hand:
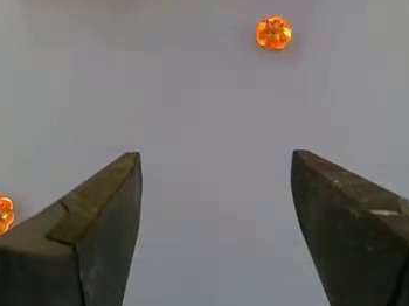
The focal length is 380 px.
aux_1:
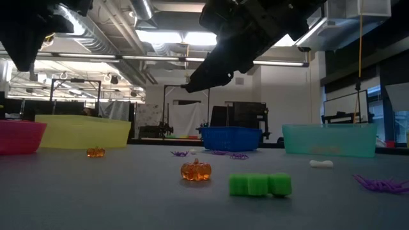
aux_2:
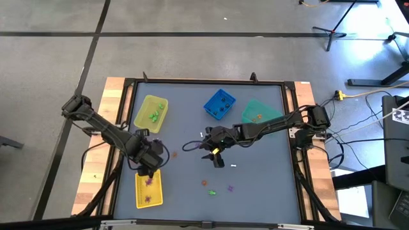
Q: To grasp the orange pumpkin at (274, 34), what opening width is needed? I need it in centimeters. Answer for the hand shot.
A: 2
